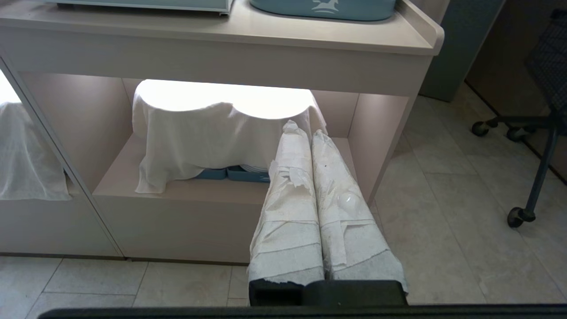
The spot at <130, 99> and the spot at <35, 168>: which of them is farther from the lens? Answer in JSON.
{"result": "spot at <130, 99>"}

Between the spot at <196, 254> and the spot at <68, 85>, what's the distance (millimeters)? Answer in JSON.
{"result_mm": 682}

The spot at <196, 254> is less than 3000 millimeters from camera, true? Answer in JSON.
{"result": true}

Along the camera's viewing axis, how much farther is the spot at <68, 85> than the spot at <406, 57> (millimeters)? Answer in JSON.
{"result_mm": 177}

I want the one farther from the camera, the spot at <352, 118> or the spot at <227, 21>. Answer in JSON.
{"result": "spot at <352, 118>"}

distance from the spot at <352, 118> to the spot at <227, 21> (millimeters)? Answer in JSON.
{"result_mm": 648}

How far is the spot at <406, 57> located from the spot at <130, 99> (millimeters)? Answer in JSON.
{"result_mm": 929}

